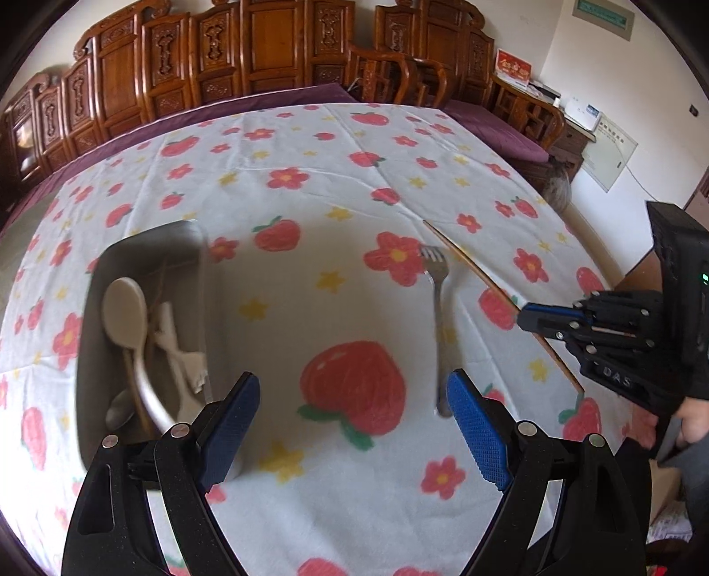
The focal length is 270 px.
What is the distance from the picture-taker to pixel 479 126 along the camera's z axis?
817mm

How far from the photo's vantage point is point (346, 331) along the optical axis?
0.221 metres

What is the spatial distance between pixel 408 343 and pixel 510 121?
144.2cm

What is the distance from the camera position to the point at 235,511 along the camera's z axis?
0.424 ft

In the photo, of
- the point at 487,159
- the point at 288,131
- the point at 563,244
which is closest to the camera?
the point at 563,244

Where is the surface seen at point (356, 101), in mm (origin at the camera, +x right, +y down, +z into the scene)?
(7, -676, 825)

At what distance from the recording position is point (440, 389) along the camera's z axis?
0.200m

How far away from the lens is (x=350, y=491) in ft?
0.493

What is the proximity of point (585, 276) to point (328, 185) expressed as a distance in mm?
403

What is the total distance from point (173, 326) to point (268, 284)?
95 millimetres

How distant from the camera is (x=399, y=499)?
14.9 cm

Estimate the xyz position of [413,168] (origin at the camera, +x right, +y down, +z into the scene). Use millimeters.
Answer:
(89, -181, 381)

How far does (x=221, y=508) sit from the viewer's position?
128mm

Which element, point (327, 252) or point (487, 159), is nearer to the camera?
point (327, 252)

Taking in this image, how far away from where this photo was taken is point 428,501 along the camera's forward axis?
0.148 meters

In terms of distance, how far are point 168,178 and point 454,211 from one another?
423 mm

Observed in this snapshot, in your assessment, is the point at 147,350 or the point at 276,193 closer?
the point at 147,350
